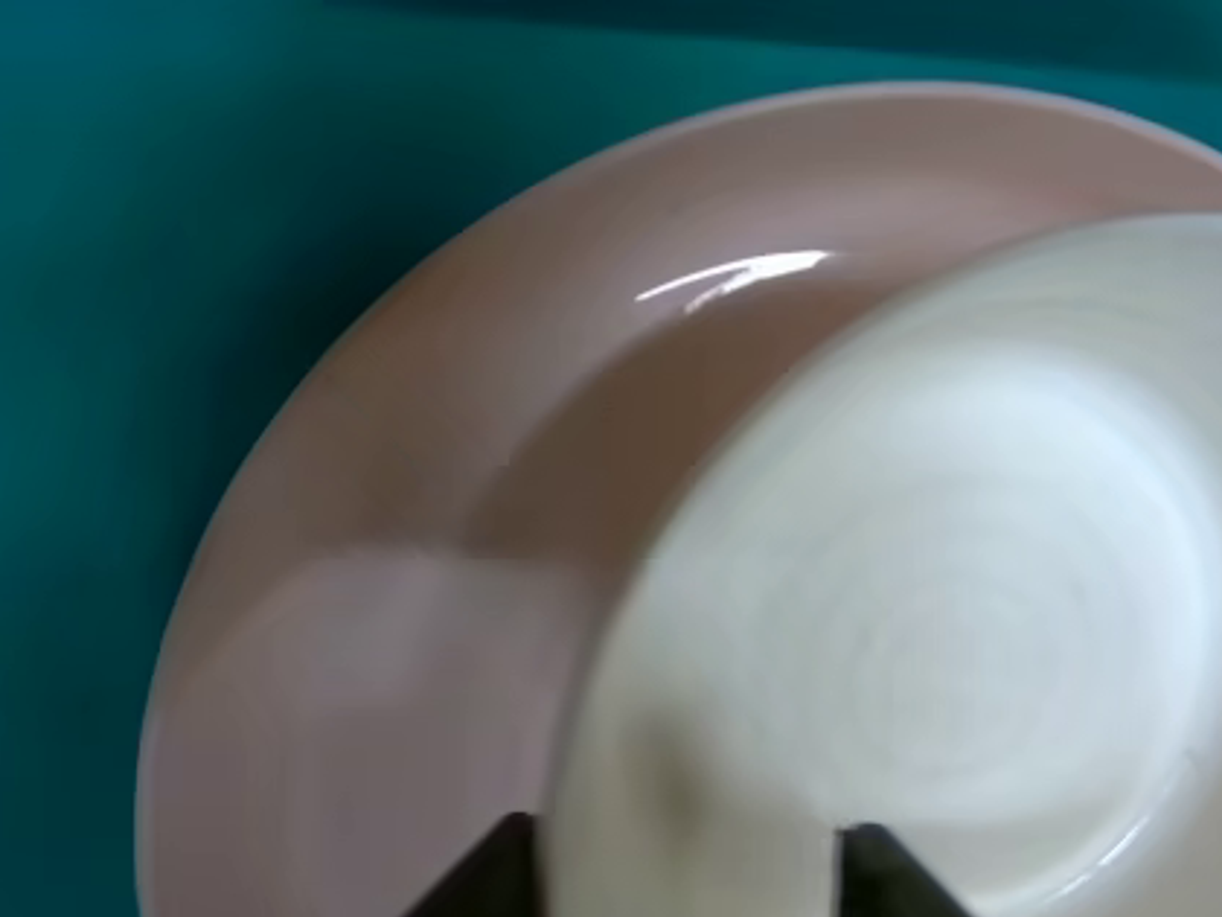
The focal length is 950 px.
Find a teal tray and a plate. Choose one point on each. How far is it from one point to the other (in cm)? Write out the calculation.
Teal tray: pixel (103, 193), depth ≈ 11.2 cm
Plate: pixel (504, 420), depth ≈ 11.9 cm
Gap in the image plane ≈ 5.4 cm
Depth gap = 11.9 − 11.2 = 0.7 cm
Total distance = √(gap in the image plane² + depth gap²) = √(5.4² + 0.7²) = 5.4 cm
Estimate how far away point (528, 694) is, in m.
0.131
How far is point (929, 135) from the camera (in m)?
0.111
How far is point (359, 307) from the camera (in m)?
0.120
